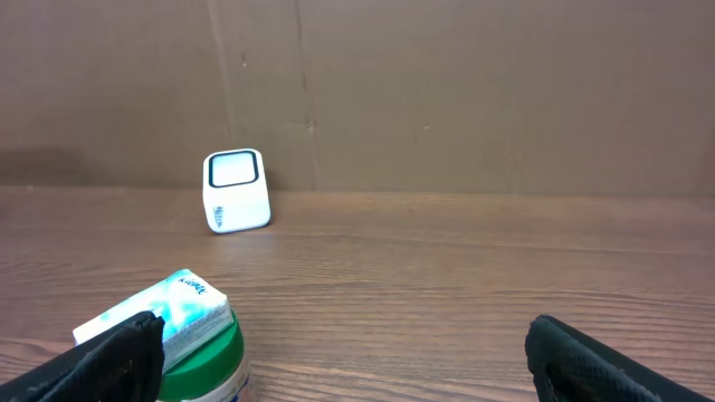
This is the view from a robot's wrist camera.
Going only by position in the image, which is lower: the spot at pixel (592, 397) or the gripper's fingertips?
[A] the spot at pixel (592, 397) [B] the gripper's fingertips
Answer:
A
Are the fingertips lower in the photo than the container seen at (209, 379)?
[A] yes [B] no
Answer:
B
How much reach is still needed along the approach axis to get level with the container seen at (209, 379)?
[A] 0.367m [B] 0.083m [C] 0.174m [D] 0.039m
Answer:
B
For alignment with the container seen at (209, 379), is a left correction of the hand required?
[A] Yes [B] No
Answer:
A
